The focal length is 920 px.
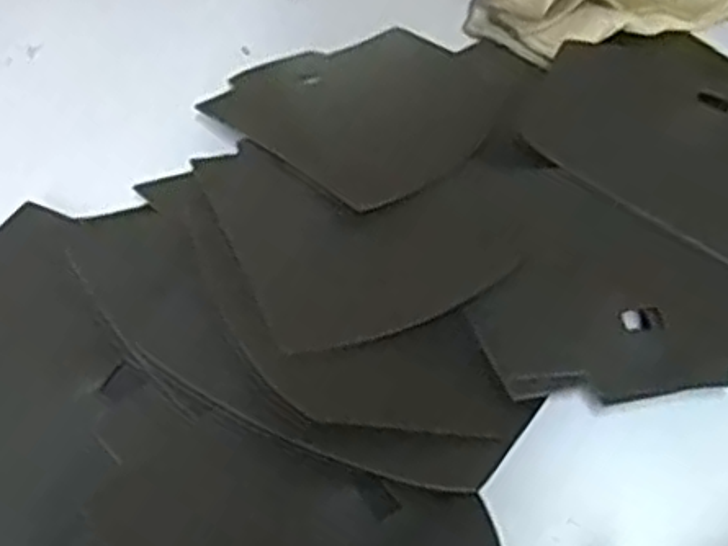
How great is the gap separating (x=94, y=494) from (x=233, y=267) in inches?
7.09

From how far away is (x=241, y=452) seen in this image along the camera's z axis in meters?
0.499

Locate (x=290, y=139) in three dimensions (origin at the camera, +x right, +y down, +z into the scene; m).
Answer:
(-0.057, -0.097, 0.694)

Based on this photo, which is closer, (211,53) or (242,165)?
(242,165)

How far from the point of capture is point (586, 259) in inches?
25.86

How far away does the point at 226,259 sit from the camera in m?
0.589

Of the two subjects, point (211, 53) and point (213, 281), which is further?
point (211, 53)

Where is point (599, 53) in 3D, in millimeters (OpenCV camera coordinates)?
(184, -174, 809)

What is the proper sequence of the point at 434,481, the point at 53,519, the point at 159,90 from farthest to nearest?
1. the point at 159,90
2. the point at 434,481
3. the point at 53,519

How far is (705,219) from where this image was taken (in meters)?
0.706

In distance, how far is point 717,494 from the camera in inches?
23.03

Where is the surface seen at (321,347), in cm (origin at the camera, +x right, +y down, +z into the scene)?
(-2.7, 4.5, 55.5)

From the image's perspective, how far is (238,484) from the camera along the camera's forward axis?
0.493 meters

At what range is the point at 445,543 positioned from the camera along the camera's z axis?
523mm

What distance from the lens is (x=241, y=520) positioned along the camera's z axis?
19.19 inches

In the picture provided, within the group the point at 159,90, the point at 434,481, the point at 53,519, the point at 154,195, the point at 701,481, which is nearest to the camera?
the point at 53,519

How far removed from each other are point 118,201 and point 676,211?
40.3 cm

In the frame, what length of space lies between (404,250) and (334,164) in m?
0.094

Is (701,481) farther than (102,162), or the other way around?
(102,162)

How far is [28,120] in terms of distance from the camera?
73.1 cm

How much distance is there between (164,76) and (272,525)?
0.430 metres

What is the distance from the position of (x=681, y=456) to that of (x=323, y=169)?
303 mm

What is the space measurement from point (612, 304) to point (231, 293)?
248mm
